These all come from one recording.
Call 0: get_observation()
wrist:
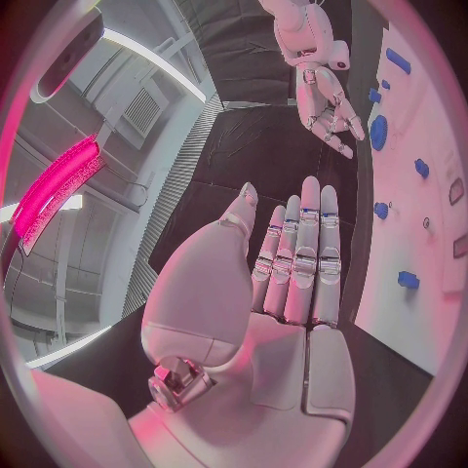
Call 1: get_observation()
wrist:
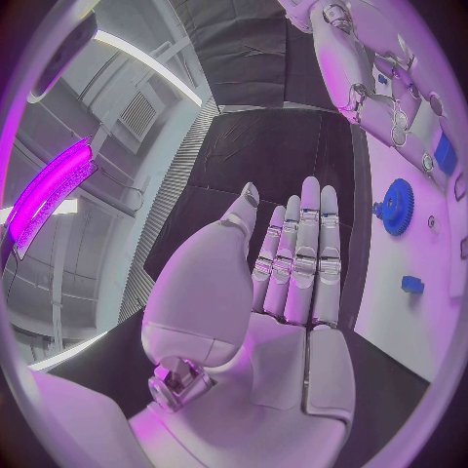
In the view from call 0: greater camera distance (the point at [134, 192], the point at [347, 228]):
The point at [134, 192].
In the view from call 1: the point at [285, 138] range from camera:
829 mm.
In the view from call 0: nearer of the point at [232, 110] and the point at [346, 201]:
The point at [346, 201].
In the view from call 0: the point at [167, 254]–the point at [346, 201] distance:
1263 mm.
